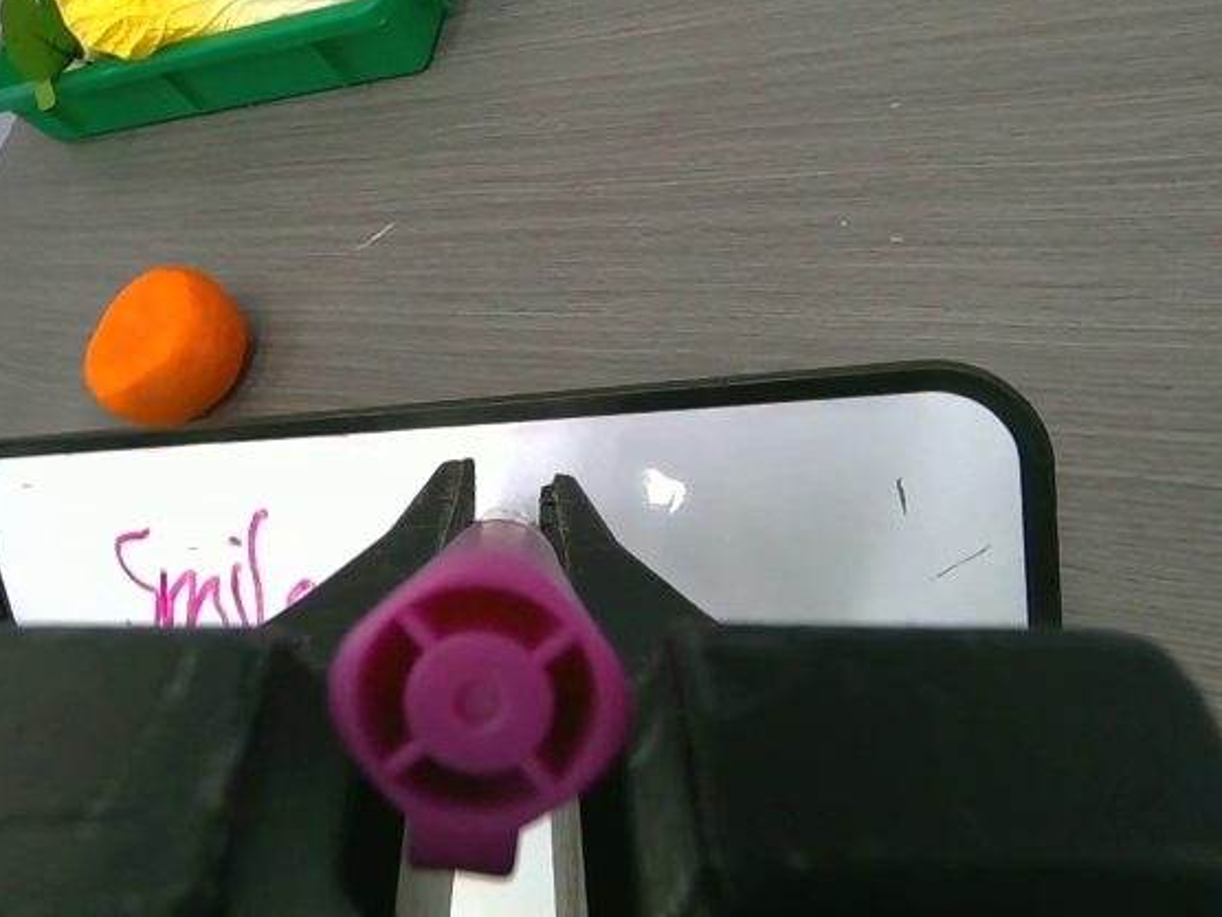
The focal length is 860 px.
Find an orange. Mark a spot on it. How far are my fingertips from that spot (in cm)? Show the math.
Where the fingertips would meet: at (505, 492), depth ≈ 14.9 cm
Orange: at (163, 357), depth ≈ 41.0 cm
Ahead = object depth - fingertip depth = 41.0 - 14.9 = 26.1 cm
Right of the fingertips ≈ -16.8 cm
Down from the fingertips ≈ -3.3 cm
Straight-line distance = √(ahead² + right² + down²) = √(26.1² + (-16.8)² + (-3.3)²) = 31.2 cm
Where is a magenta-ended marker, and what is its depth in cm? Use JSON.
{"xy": [478, 687], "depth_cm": 5.1}
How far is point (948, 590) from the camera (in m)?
0.169
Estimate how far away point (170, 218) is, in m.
0.539
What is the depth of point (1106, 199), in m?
0.298
